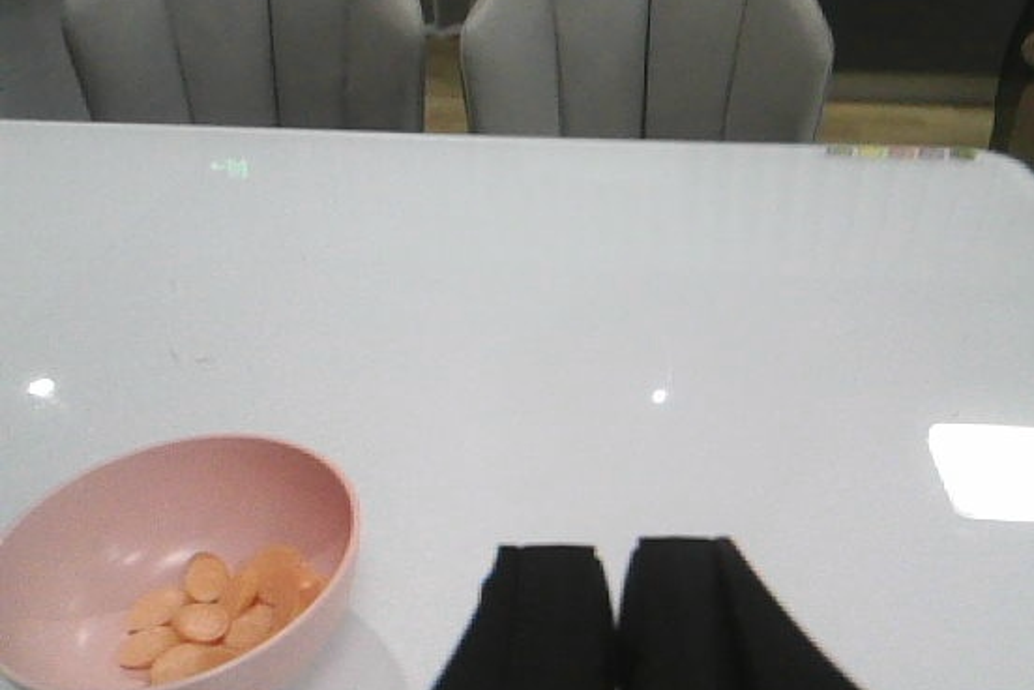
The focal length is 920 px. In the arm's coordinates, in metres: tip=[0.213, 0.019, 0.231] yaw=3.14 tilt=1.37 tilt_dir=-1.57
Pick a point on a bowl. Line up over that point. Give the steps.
Bowl: at (115, 535)
Where the gripper would land: (617, 612)
Offset right in the picture ~ -0.200 m
Offset up in the picture ~ 0.196 m
Picture right, in the arm's axes = (cos(yaw), sin(yaw)) = (cos(3.14), sin(3.14)) = (-1.000, 0.002)
Picture up, in the arm's axes = (-sin(yaw), cos(yaw)) = (-0.002, -1.000)
Move = offset right * picture right + offset up * picture up = -0.200 * (-1.000, 0.002) + 0.196 * (-0.002, -1.000) = (0.200, -0.196) m
Goal = tip + move = (0.213, 0.019) + (0.200, -0.196) = (0.413, -0.177) m
Length of the move = sqrt(0.200**2 + (-0.196)**2) = 0.280 m
Already lined up (within 0.02 m)? 0.280 >= 0.02, so no
